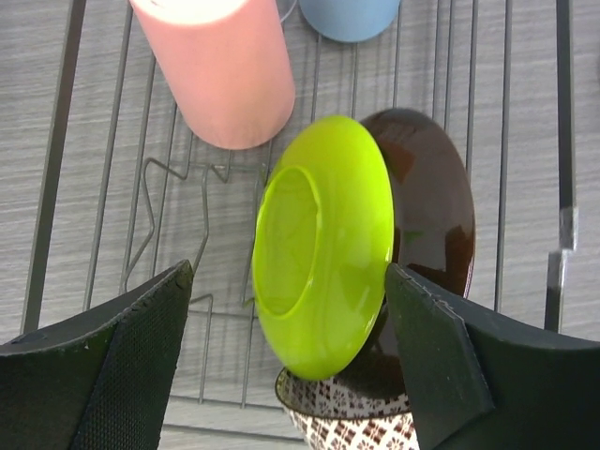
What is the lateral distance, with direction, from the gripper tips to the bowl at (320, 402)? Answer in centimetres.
1.2 cm right
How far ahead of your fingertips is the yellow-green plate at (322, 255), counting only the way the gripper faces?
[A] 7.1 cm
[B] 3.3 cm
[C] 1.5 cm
C
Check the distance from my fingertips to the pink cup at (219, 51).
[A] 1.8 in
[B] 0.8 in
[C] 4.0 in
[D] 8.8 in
C
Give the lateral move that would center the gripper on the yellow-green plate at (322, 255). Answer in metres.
0.013 m right
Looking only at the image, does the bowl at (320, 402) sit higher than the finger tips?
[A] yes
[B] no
B
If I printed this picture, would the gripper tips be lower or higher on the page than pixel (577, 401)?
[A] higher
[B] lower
A
